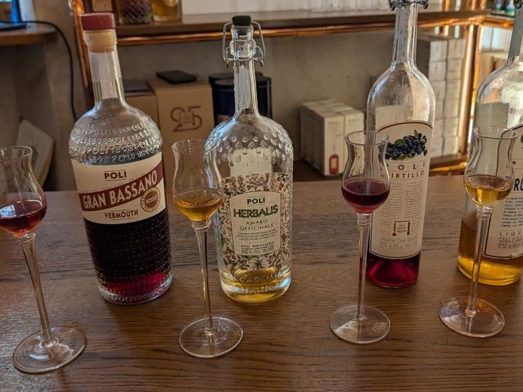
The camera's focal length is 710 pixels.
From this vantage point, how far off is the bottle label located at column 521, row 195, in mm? 677
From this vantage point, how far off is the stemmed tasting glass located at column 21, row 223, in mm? 592
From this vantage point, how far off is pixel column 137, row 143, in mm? 653
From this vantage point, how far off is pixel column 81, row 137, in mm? 648
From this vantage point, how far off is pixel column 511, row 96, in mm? 692
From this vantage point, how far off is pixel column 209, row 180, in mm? 614
